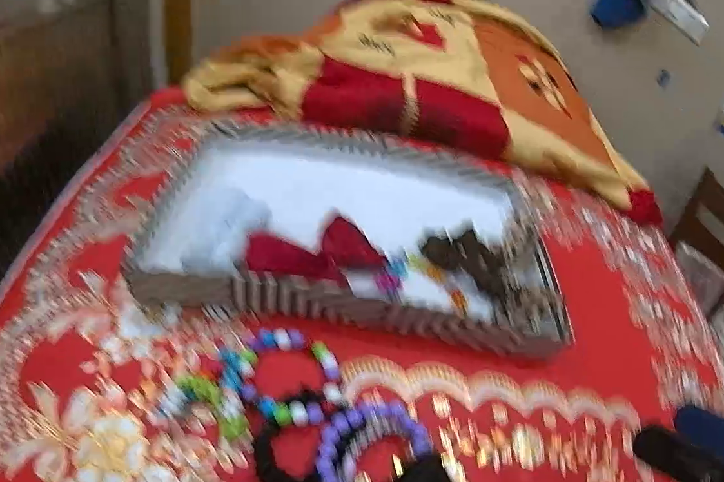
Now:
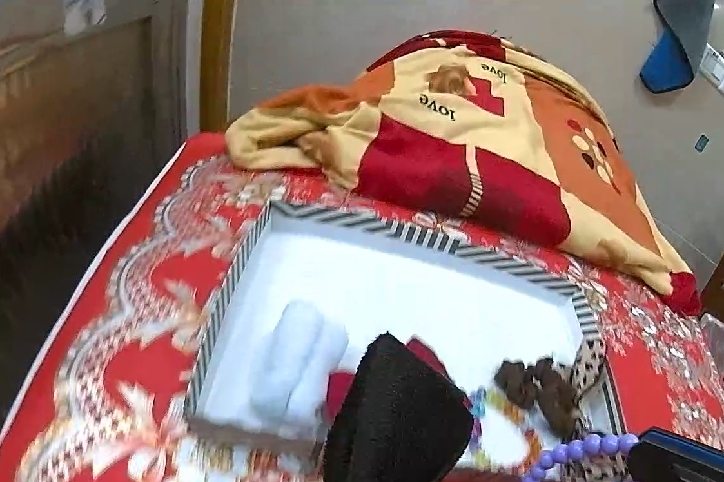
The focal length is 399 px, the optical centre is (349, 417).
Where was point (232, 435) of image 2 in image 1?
[162, 284]
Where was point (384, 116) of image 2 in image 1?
[327, 57]
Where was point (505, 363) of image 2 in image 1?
[430, 238]
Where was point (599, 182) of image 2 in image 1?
[547, 106]
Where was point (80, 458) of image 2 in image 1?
[42, 331]
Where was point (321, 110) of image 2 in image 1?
[268, 56]
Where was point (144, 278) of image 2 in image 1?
[107, 197]
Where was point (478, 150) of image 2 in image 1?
[416, 79]
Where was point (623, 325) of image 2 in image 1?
[572, 226]
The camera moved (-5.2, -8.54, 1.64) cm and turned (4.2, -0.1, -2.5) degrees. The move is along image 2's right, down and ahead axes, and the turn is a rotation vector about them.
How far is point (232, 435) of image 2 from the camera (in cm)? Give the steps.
Match in image 1: (162, 284)
Lens distortion: too large to triangulate
Estimated depth ≈ 22.5 cm
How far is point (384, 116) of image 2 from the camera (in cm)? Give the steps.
Match in image 1: (327, 57)
Lens distortion: too large to triangulate
Estimated depth ≈ 38.2 cm
